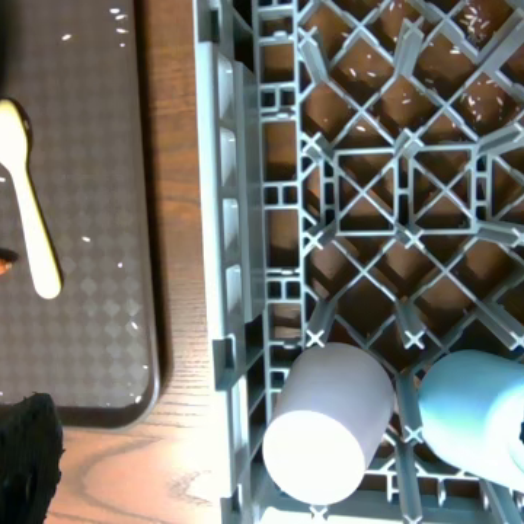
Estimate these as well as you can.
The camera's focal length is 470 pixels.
**Question:** A gripper heading camera-left to come level with the light blue cup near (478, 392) halts here. Which error is this, stopped short or overshot?
**Answer:** overshot

**Question:** If the image were rotated a full 360 degrees, which side would the light blue cup be on, left or right?
**Answer:** right

